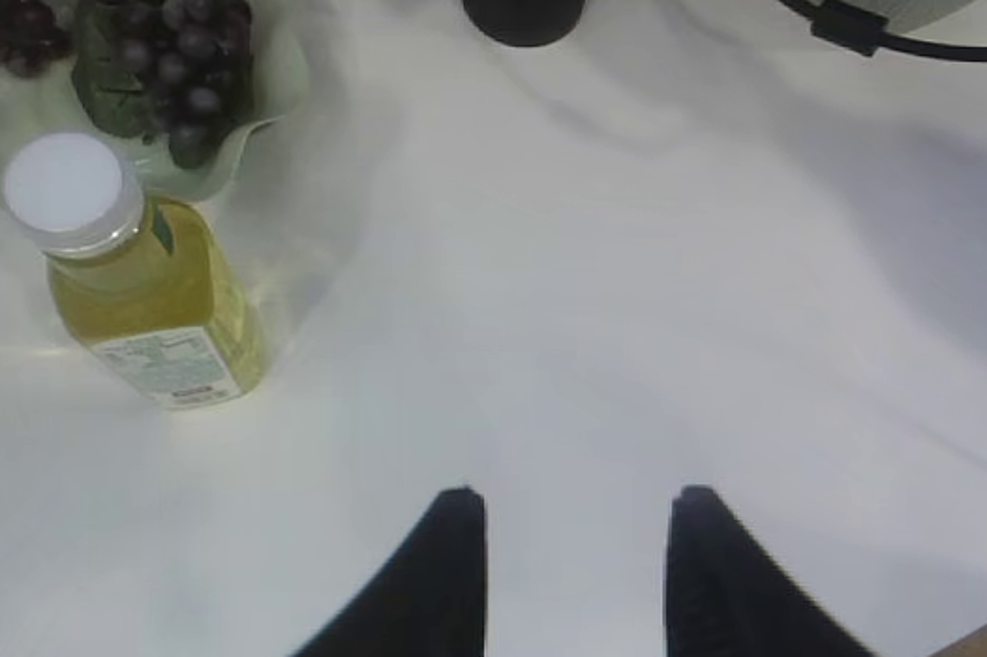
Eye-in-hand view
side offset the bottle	16.5 cm left.
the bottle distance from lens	35.8 cm.
